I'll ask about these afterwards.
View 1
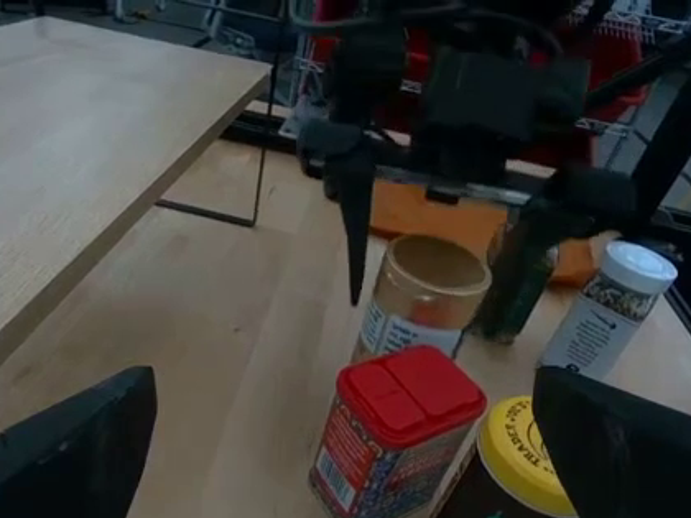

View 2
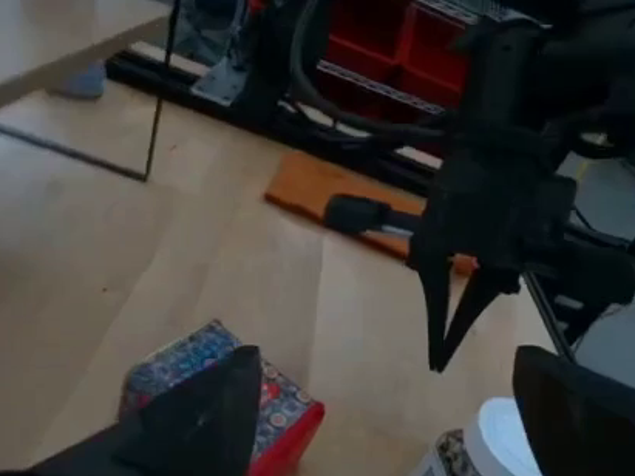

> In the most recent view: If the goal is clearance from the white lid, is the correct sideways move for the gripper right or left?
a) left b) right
a) left
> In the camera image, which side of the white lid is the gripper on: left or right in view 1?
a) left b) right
a) left
